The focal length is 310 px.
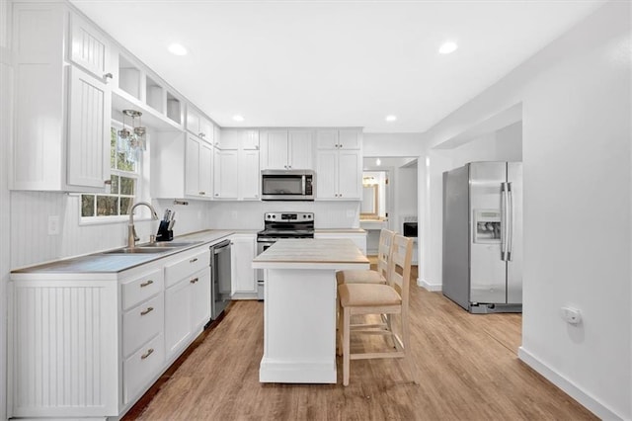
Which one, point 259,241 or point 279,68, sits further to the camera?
point 259,241

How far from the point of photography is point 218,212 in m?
4.89

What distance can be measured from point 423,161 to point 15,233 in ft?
15.3

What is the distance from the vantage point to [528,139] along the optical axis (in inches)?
99.0

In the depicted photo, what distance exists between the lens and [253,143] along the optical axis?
15.1 feet

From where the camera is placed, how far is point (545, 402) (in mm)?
1991

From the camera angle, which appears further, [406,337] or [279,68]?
[279,68]

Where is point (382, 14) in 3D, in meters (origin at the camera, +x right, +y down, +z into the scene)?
(0.41, -1.21, 1.92)

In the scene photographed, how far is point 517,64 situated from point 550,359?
2.31 meters

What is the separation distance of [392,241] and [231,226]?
10.1 ft

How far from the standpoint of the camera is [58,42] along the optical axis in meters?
1.80

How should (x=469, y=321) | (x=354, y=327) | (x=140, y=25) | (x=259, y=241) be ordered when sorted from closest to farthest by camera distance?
(x=140, y=25) < (x=354, y=327) < (x=469, y=321) < (x=259, y=241)

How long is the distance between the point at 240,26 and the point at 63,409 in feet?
8.31

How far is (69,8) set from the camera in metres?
1.85

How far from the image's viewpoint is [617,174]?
1750mm

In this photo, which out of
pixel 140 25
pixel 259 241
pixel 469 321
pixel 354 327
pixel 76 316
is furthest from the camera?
pixel 259 241

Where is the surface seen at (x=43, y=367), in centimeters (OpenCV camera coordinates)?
(-153, 88, 174)

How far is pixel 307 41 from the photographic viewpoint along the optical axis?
87.4 inches

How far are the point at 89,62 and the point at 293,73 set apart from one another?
1.50 metres

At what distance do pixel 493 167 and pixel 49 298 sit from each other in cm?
415

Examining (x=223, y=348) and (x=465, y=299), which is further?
(x=465, y=299)

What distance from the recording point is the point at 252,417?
1843 millimetres

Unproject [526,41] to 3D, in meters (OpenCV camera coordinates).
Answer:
(1.51, -1.22, 2.23)
